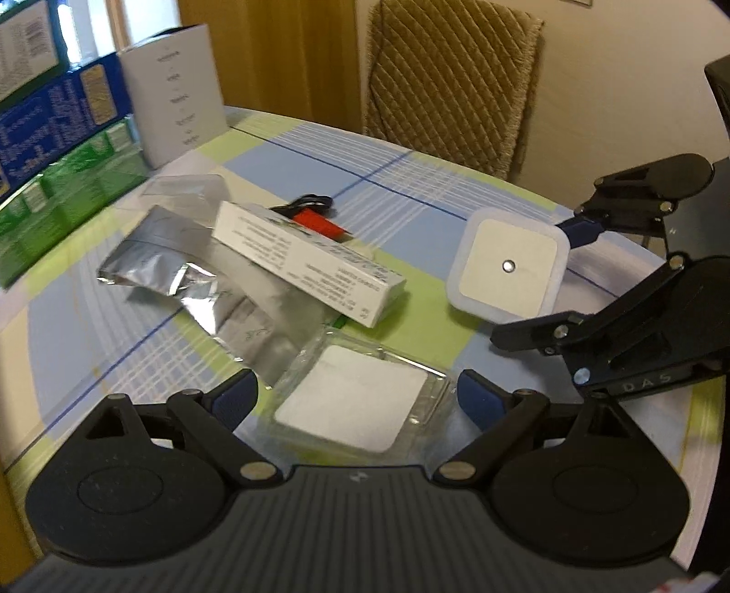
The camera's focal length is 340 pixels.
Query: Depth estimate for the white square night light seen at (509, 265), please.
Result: 0.174 m.
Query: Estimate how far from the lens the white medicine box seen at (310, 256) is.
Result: 0.187 m.
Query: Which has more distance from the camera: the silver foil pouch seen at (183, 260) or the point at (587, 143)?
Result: The point at (587, 143).
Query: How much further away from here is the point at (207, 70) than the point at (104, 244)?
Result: 0.077 m.
